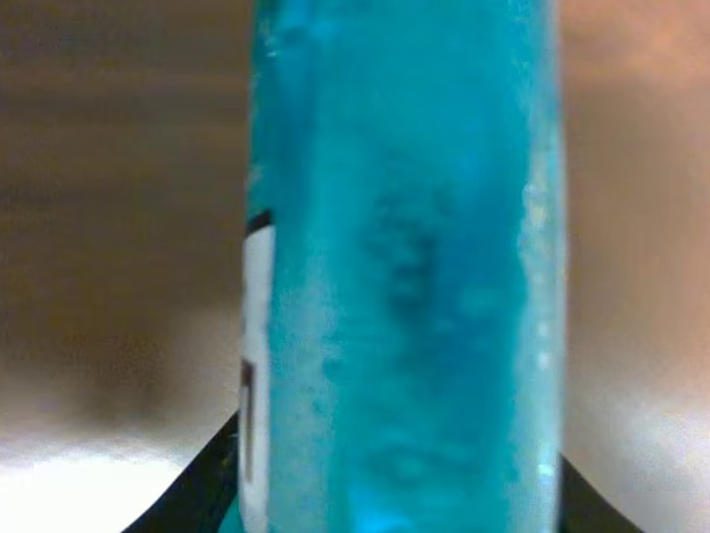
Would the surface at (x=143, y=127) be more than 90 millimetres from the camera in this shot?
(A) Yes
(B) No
A
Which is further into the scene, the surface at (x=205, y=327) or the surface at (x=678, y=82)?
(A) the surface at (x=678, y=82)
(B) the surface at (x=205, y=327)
A
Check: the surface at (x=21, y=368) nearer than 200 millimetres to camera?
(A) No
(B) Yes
B
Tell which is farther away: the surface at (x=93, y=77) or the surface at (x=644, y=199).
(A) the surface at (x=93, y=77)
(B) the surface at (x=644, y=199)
B
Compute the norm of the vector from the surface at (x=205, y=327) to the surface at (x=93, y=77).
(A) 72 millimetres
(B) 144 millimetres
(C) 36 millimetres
A
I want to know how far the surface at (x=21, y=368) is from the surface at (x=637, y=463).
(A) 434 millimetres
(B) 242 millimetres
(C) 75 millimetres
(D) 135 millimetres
B
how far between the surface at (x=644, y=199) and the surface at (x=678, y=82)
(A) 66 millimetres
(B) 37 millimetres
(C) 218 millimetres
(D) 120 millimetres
A
